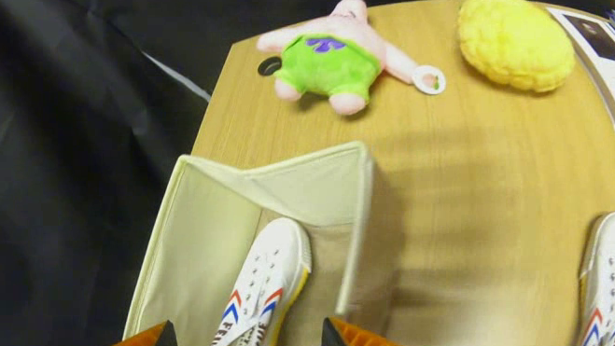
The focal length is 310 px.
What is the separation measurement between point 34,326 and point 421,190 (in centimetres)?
98.6

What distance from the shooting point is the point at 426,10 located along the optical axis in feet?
1.506

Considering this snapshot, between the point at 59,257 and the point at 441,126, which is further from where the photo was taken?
the point at 59,257

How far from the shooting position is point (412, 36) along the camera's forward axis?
45.5cm

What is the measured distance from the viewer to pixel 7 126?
47.9 cm

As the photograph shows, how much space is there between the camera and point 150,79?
832mm

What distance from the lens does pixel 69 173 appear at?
637 millimetres

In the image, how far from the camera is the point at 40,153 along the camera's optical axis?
564mm

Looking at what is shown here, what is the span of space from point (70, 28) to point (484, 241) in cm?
105.9

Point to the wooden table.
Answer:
(480, 179)

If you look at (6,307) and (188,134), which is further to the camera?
(188,134)

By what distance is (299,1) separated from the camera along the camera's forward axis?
581mm

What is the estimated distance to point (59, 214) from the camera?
0.605 meters

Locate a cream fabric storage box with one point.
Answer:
(200, 226)

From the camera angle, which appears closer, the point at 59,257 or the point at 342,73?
the point at 342,73

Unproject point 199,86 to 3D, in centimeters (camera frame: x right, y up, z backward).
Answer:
(-34.4, 33.9, -93.5)

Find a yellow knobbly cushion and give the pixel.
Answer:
(514, 39)

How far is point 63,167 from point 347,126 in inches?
28.21

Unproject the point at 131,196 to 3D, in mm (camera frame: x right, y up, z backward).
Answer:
(-520, -72, -799)

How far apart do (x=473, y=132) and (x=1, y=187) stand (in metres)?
0.958
